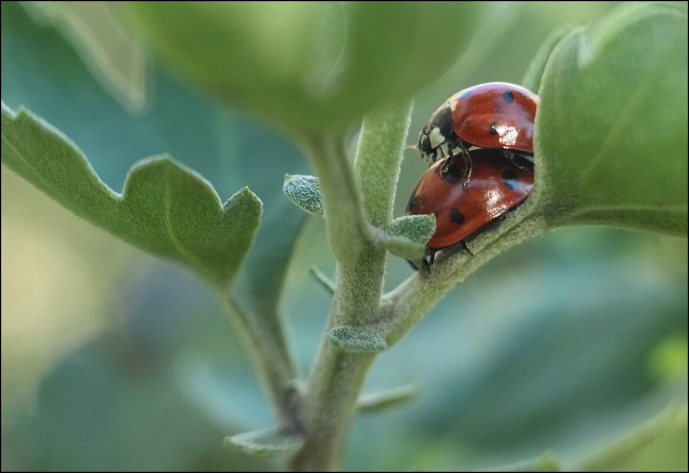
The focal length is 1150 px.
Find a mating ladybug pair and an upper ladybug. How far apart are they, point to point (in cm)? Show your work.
Mating ladybug pair: at (475, 160), depth: about 6.4 cm
Upper ladybug: at (482, 122), depth: about 6.3 cm
Gap in the image plane: about 0.2 cm
Depth gap = 6.4 - 6.3 = 0.1 cm
Straight-line distance = sqrt(gap in the image plane^2 + depth gap^2) = sqrt(0.2^2 + 0.1^2) = 0.2 cm
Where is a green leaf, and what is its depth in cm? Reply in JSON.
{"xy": [266, 442], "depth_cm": 6.0}
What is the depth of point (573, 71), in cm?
4.9
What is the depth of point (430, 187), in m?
0.062
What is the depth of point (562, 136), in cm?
5.1
